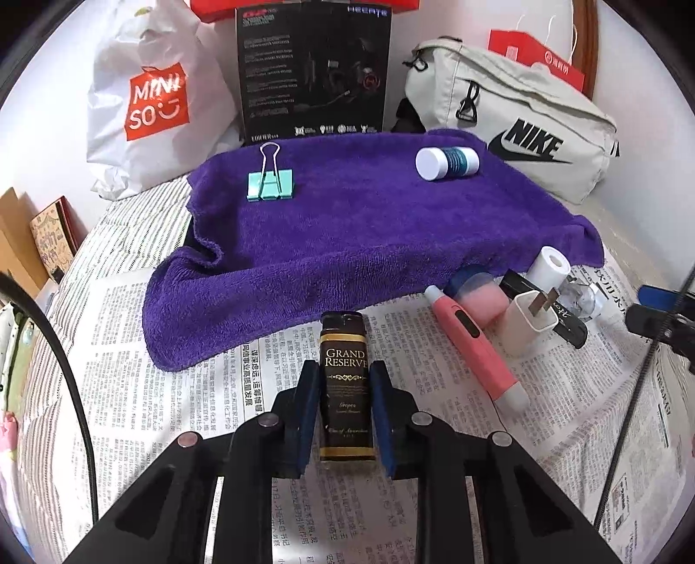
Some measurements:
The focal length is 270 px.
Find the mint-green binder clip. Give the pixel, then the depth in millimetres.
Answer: (270,182), 217 millimeters
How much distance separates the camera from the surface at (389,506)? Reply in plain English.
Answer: The depth is 85 millimeters.
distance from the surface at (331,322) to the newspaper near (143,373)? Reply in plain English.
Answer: Somewhere around 115 millimeters.
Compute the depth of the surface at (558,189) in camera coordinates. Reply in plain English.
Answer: Estimated at 288 millimeters.
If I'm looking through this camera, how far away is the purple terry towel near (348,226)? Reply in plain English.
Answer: The purple terry towel near (348,226) sits about 195 millimeters away.
